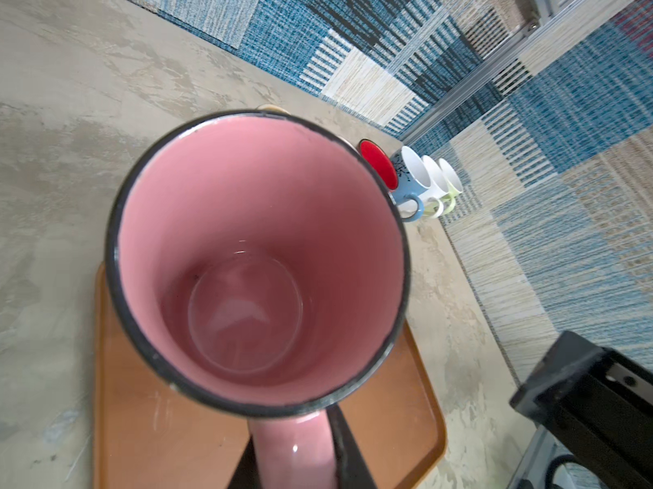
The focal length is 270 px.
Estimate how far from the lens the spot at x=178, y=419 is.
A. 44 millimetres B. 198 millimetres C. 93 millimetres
B. 198 millimetres
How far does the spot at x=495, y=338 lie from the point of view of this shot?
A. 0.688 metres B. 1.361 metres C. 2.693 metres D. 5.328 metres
A. 0.688 metres
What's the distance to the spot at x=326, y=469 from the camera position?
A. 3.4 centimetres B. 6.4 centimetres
B. 6.4 centimetres
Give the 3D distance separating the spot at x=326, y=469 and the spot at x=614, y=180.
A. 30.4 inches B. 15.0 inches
A. 30.4 inches
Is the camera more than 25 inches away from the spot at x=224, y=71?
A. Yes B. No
B. No
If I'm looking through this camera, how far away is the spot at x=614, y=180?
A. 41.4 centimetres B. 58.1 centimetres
B. 58.1 centimetres
